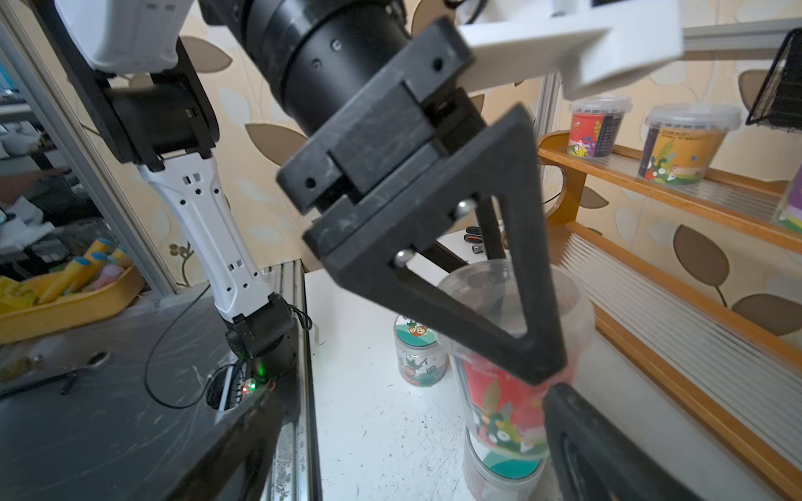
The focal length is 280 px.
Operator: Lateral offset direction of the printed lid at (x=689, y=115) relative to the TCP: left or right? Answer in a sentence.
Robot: Aligning the TCP with the printed lid at (x=689, y=115) requires a shift to the right.
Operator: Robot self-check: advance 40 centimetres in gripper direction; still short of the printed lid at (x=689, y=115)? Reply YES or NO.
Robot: NO
